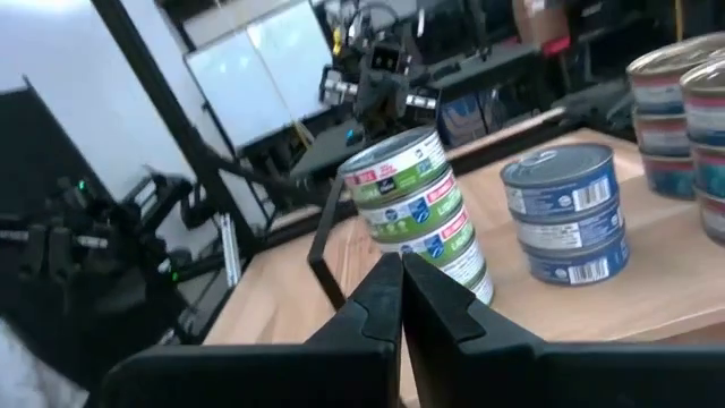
Check whether the distance from the camera to the spot at (189, 74) exceeds 4 m.
No
Could you estimate how far the spot at (301, 295) is from the camera?
Seen from the camera, the spot at (301, 295) lies at a depth of 0.57 m.
Find the depth of the spot at (196, 23).
Seen from the camera, the spot at (196, 23) lies at a depth of 2.95 m.
